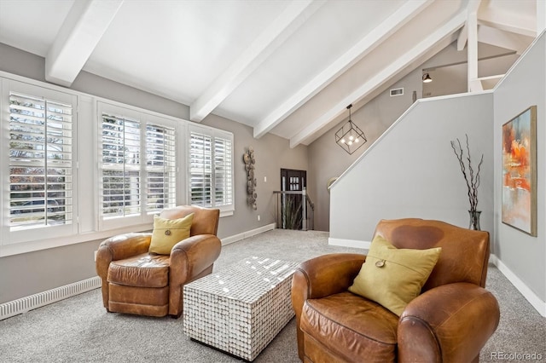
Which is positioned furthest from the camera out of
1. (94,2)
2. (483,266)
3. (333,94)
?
(333,94)

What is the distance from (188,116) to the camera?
4.49 m

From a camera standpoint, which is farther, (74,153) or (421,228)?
(74,153)

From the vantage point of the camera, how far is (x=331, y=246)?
486 centimetres

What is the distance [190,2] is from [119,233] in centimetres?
267

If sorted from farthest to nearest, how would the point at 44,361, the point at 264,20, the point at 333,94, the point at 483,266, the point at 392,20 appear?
the point at 333,94 > the point at 392,20 > the point at 264,20 > the point at 44,361 > the point at 483,266

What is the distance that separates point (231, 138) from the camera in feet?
17.6

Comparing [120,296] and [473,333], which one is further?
[120,296]

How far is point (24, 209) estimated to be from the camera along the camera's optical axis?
253cm

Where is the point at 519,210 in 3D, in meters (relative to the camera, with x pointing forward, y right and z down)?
(2.85, 2.50, 0.29)

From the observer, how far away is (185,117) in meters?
4.43

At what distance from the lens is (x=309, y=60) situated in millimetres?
4516

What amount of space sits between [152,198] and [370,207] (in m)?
3.38

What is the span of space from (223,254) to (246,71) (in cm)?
272

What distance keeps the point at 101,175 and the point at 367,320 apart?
3.07 m

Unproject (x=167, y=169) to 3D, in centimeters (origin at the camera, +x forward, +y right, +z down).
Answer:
(399, -150, -16)

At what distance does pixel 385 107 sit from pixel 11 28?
7.35 m

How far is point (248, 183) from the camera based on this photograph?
5.86 m

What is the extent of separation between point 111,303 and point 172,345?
2.67 feet

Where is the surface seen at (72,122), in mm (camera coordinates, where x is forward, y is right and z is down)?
(2906, -2072, -614)

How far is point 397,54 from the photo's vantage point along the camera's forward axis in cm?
570

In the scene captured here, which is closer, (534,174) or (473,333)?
(473,333)

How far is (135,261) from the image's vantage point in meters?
2.49
